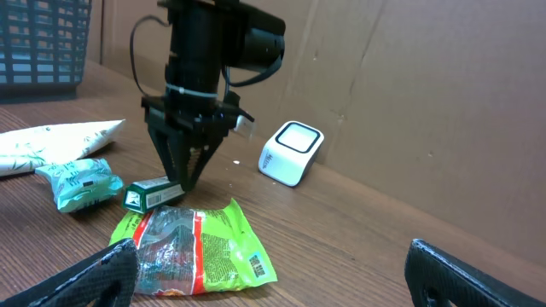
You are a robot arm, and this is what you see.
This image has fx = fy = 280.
Projected onto the approach axis, the distance from the fingertips to the teal packet at column 82, row 179 comes to 20.2cm.
For alignment with the green snack bag at column 201, row 251, the direction of travel is left.
To center on the teal packet at column 82, row 179, the arm must translate left.
Looking down the gripper's axis, the fingertips are behind the green snack bag at column 201, row 251 by 14.9cm.
